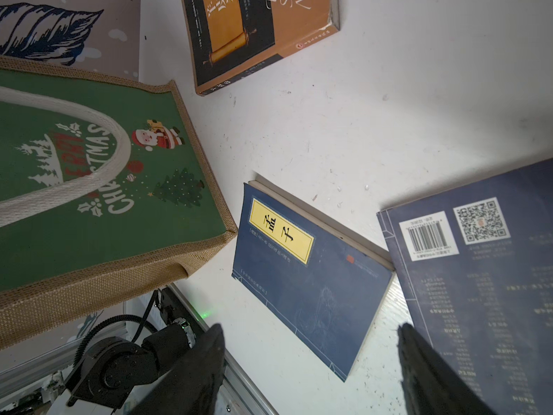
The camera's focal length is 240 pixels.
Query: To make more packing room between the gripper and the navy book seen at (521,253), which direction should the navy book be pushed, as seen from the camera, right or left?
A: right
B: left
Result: A
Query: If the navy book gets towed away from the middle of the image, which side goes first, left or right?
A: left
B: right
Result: B
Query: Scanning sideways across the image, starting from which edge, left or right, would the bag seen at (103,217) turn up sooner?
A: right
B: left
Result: B
